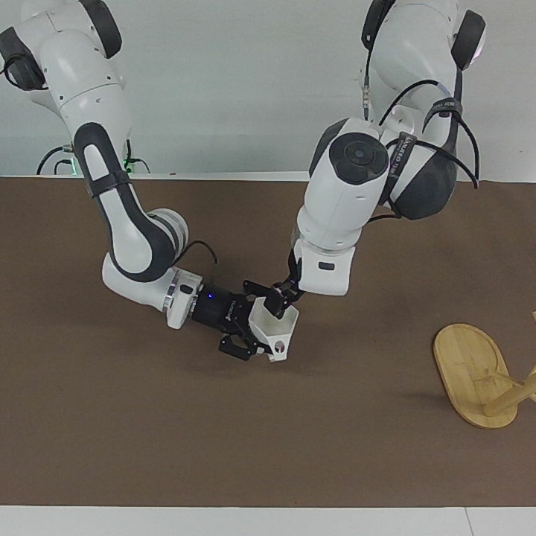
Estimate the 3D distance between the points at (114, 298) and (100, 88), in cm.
46.3
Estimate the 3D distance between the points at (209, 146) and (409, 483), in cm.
150.1
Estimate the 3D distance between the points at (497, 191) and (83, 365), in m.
1.137
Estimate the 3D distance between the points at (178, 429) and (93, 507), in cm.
18.7
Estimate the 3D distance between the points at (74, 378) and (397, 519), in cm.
64.3
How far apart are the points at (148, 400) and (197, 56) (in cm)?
123.6
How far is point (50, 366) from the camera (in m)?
0.921
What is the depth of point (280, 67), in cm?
165.4
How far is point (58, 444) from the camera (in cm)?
83.6
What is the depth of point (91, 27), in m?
0.786
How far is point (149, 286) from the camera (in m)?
0.805
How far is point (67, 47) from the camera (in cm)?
70.5
